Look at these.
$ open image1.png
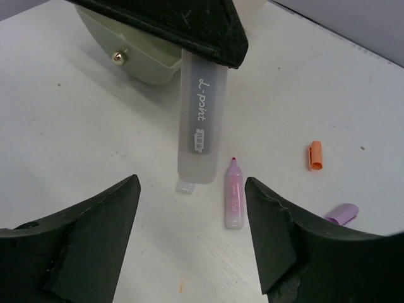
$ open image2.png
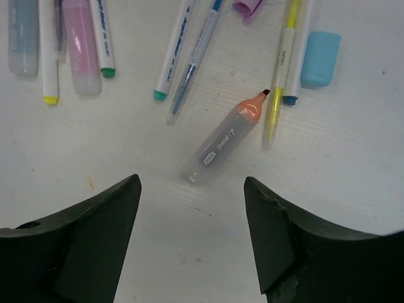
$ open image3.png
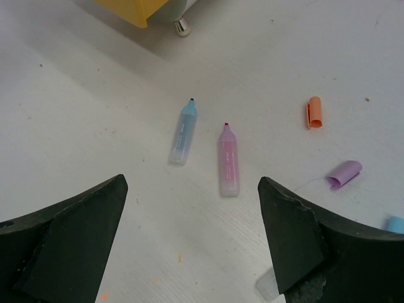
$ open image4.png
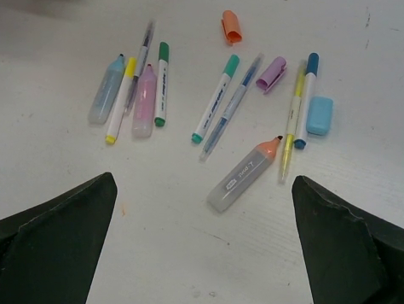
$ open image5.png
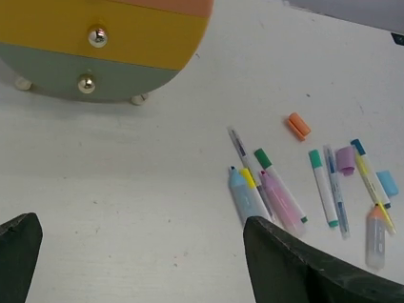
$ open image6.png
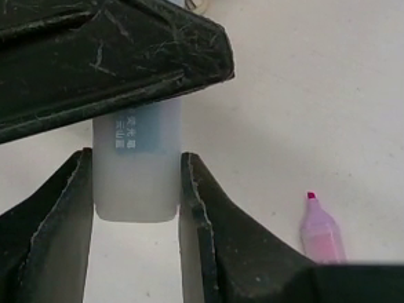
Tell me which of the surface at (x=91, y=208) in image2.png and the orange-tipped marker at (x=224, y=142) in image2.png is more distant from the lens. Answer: orange-tipped marker at (x=224, y=142) in image2.png
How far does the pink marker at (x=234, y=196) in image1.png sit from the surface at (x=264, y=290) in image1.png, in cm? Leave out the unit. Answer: 22.8
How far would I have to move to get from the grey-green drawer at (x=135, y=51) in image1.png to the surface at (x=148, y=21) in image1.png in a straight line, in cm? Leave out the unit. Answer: 29.7
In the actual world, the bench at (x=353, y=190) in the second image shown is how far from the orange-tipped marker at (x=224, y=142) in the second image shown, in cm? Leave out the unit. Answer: 12.4
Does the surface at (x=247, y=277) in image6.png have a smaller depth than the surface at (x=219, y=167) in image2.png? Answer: yes
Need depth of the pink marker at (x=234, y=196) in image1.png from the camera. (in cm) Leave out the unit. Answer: 33.7
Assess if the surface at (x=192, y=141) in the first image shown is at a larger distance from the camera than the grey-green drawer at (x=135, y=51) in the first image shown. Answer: no
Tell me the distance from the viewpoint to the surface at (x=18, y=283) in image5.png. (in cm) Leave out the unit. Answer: 12.1
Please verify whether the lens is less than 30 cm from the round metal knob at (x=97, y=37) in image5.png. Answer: no
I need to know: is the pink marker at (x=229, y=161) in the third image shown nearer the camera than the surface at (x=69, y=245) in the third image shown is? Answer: no
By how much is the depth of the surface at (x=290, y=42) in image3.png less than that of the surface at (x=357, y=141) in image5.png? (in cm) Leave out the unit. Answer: 25.3
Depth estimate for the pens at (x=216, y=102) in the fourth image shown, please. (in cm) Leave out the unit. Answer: 39.4
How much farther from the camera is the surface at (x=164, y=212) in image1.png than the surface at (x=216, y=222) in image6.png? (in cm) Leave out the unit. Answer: 23.9
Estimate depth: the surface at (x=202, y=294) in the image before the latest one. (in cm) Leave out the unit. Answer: 43.5
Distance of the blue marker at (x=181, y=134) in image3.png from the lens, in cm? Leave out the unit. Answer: 34.2
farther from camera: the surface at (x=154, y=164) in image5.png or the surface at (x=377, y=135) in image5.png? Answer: surface at (x=377, y=135) in image5.png
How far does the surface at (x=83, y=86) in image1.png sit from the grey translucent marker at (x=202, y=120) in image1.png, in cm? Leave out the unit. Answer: 39.3
